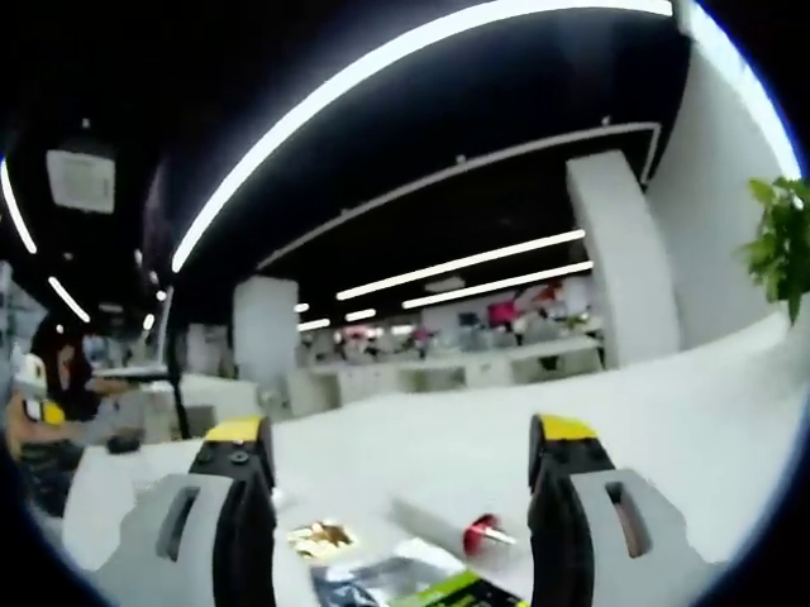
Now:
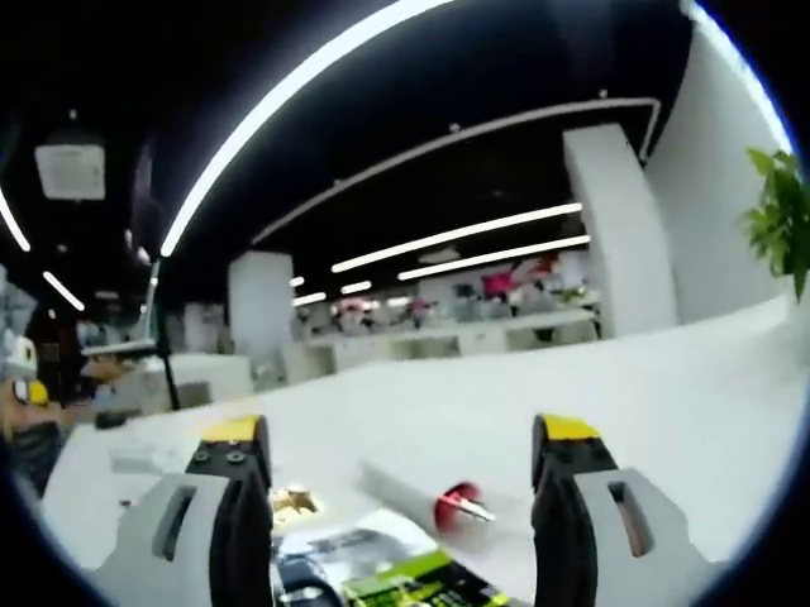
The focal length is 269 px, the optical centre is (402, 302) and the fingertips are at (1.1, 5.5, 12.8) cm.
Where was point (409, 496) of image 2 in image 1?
[439, 527]
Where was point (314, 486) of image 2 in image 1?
[346, 519]
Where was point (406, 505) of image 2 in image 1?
[437, 535]
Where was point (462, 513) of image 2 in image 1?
[487, 540]
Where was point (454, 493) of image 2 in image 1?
[480, 524]
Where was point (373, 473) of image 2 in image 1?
[403, 506]
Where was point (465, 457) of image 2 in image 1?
[480, 488]
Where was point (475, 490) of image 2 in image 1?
[496, 519]
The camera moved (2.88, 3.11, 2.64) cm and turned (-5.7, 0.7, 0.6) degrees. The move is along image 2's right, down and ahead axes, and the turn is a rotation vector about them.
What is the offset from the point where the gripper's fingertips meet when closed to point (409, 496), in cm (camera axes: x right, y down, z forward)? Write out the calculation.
In image 1: (439, 527)
Lens distortion: too large to triangulate
Estimated depth ~ 17.6 cm
Right of the camera ~ 0.5 cm
Down from the camera ~ 15.7 cm
Offset = (right, down, depth) - fingertips = (0.5, 15.7, 17.6) - (1.1, 5.5, 12.8) = (-0.6, 10.2, 4.8) cm
If I closed now, would that point be between the fingertips? no
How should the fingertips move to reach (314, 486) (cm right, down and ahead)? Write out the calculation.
In image 1: (346, 519)
Lens distortion: too large to triangulate
Estimated depth ~ 23.1 cm
Right of the camera ~ -9.6 cm
Down from the camera ~ 20.1 cm
Offset = (right, down, depth) - fingertips = (-9.6, 20.1, 23.1) - (1.1, 5.5, 12.8) = (-10.7, 14.6, 10.3) cm
If I closed now, would that point be between the fingertips? no
